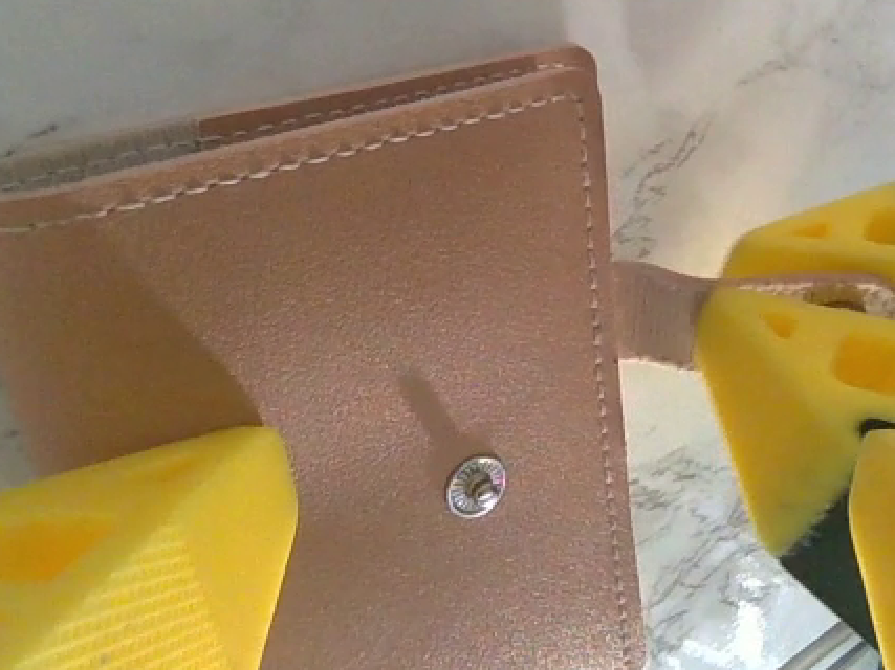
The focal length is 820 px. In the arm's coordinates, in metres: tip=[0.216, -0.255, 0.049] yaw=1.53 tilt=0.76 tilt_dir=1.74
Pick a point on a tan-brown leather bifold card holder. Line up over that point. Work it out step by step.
Tan-brown leather bifold card holder: at (365, 273)
Spot straight below the gripper: (484, 410)
Offset right in the picture ≈ -0.013 m
Offset up in the picture ≈ 0.023 m
Picture right, in the arm's axes = (cos(yaw), sin(yaw)) = (cos(1.53), sin(1.53)) = (0.041, 0.999)
Picture up, in the arm's axes = (-sin(yaw), cos(yaw)) = (-0.999, 0.041)
Move = offset right × picture right + offset up × picture up = -0.013 × (0.041, 0.999) + 0.023 × (-0.999, 0.041) = (-0.024, -0.012) m
New position = tip + move = (0.216, -0.255) + (-0.024, -0.012) = (0.192, -0.267) m
Length of the move = √((-0.024)² + (-0.012)²) = 0.027 m
Lined up to begin with (within 0.02 m)? 0.027 ≥ 0.02, so no
